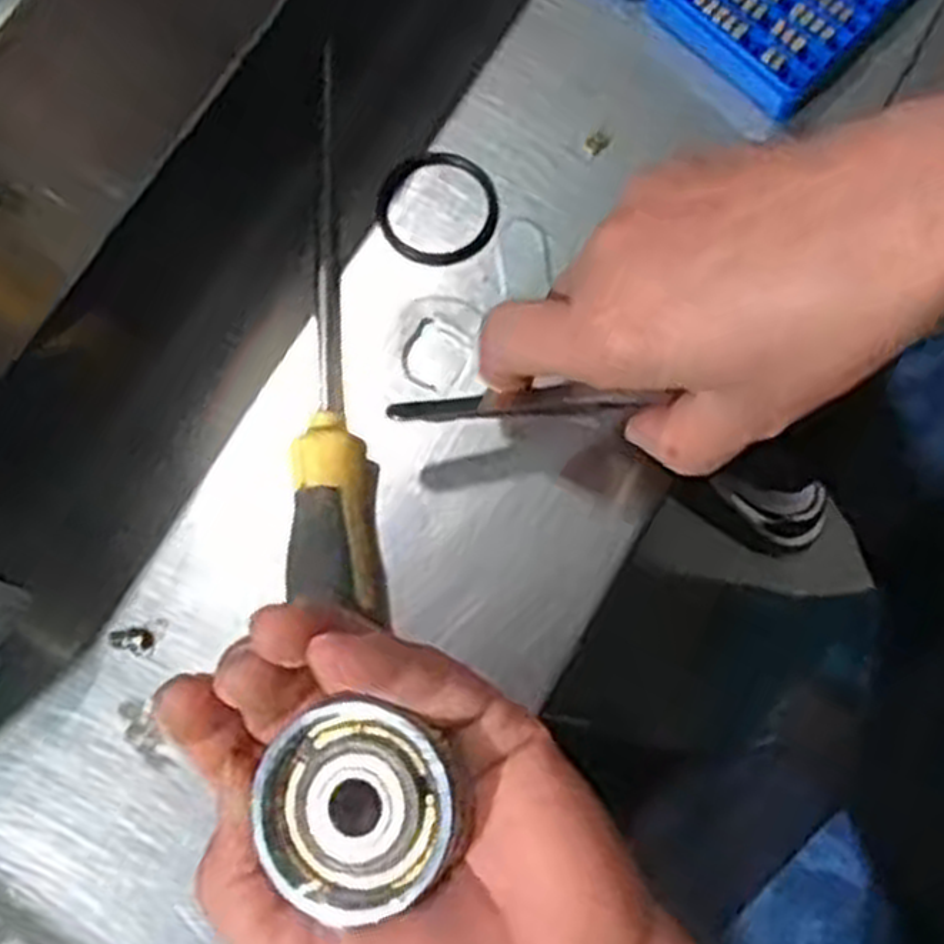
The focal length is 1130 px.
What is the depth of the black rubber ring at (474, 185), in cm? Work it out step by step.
Edges: (374, 211), (500, 211)
Real size ≈ 4.4 cm
Apparent size = 500 − 374 = 126 px
Depth = focal length × real size ÷ apparent size = 1130 × 4.4 ÷ 126 = 39.5 cm
